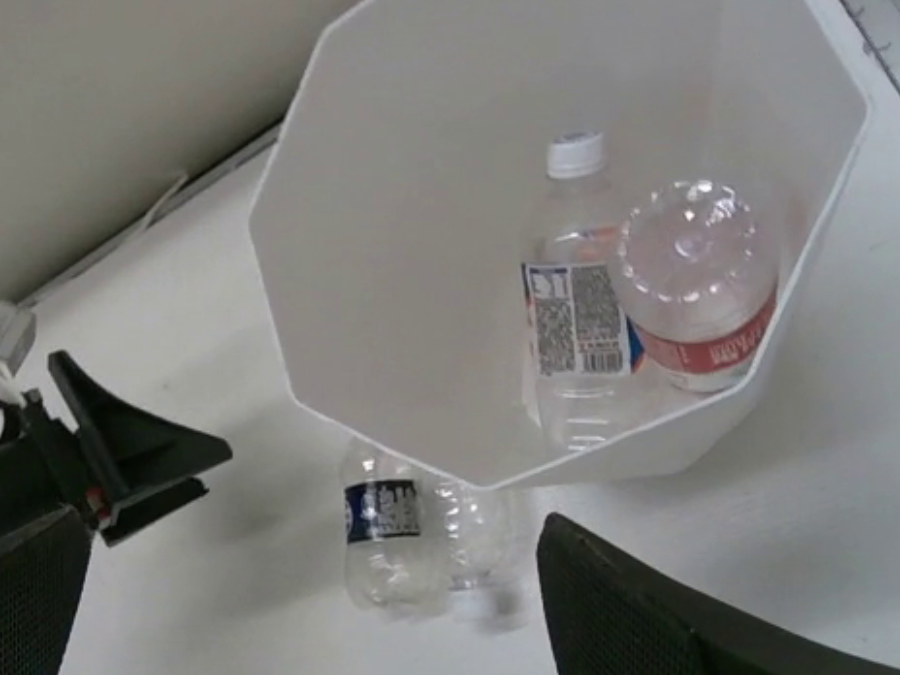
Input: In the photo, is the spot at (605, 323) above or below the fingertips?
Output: above
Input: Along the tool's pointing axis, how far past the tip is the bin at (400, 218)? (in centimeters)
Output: 24.5
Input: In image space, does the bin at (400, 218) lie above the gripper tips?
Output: yes
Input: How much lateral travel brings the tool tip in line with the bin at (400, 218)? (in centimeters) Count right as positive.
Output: 3.4
